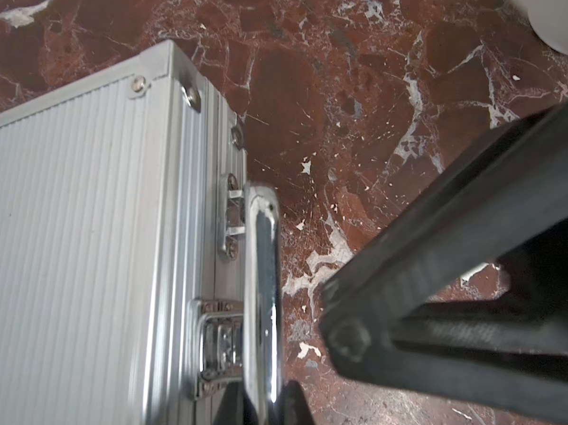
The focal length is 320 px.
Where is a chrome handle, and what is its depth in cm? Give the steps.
Position in the image: (264, 349)
Opposite edges: (242, 344), (282, 343)
Span in pixels = √((282 - 242)² + (344 - 343)²) = 40 px
Physical span ≈ 1.1 cm
Depth = focal length · physical span / span in pixels = 320 · 1.1 / 40 = 8.8 cm
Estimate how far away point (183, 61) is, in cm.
12.0
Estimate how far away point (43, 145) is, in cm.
13.3
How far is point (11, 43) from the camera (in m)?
0.285
